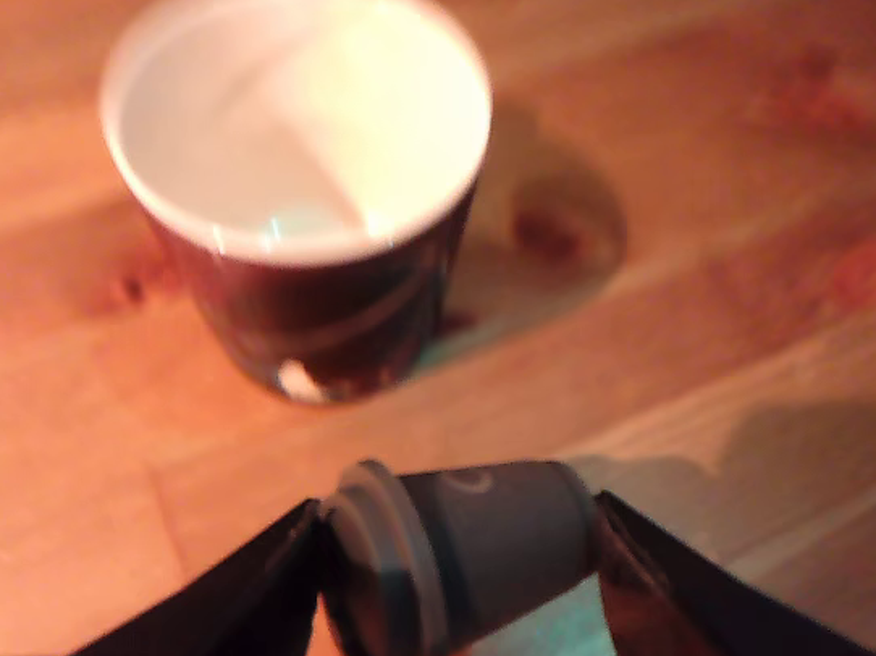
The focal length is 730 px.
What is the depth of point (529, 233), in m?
0.248
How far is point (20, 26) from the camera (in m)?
0.279
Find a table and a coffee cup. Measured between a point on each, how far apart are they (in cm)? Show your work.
Table: at (34, 448), depth ~ 20.1 cm
Coffee cup: at (296, 172), depth ~ 22.0 cm
Difference across the image ~ 10.5 cm
Depth difference = 22.0 - 20.1 = 1.9 cm
Straight-line distance = sqrt(difference across the image**2 + depth difference**2) = sqrt(10.5**2 + 1.9**2) = 10.7 cm
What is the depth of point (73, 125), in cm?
25.7
